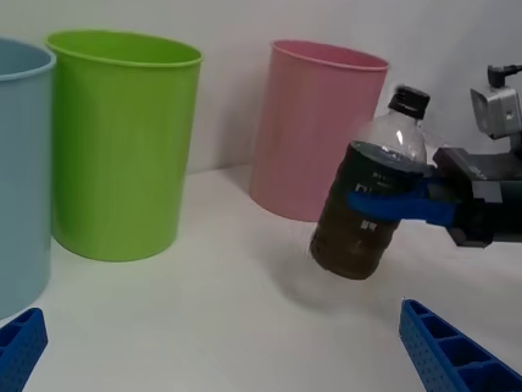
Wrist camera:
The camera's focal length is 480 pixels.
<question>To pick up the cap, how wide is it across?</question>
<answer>About 2.9 cm.</answer>
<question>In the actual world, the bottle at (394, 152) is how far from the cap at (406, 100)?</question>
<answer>About 4.5 cm.</answer>
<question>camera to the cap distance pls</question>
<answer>About 40.5 cm.</answer>
